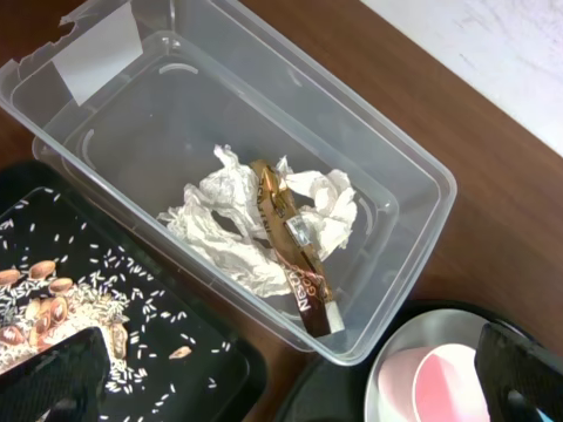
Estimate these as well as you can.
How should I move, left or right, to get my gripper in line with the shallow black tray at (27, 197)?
left
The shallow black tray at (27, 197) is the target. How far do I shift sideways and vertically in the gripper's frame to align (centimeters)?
left by 23.3, then down by 6.1
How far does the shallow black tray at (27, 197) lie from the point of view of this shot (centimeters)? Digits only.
32.8
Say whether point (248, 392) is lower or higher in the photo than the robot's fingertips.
lower
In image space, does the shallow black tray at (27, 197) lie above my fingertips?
yes
